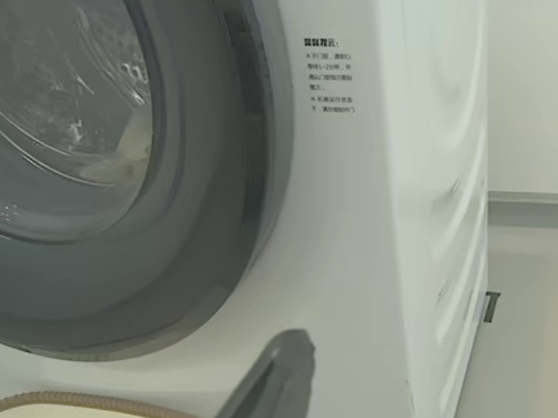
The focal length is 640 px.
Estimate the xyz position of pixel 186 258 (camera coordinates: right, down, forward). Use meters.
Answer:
(-0.066, 0.038, 0.502)

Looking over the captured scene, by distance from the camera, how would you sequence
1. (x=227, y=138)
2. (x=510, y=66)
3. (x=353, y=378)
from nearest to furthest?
(x=227, y=138)
(x=353, y=378)
(x=510, y=66)

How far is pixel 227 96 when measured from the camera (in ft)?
1.42

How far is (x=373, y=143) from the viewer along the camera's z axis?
1.445 feet

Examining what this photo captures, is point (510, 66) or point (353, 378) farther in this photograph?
point (510, 66)

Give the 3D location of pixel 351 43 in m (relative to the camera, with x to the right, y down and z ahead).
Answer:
(0.047, -0.103, 0.419)

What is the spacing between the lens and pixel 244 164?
0.44 m

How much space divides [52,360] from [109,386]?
5.9 centimetres

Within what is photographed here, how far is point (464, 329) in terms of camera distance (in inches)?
29.60

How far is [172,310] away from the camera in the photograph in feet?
1.72

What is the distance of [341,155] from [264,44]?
8.5 centimetres

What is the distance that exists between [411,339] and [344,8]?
25.3 centimetres

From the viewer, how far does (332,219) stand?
479mm

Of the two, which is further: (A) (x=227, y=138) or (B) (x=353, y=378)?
(B) (x=353, y=378)

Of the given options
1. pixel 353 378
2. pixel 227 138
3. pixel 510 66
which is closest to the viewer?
pixel 227 138

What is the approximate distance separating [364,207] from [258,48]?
0.409 feet

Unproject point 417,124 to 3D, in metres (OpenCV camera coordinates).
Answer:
(0.103, -0.064, 0.484)

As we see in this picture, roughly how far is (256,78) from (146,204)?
0.520 feet

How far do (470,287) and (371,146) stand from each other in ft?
1.27

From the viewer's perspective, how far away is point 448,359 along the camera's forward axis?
657mm

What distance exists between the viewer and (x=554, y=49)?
99.9 centimetres

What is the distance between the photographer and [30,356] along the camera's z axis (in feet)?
2.29
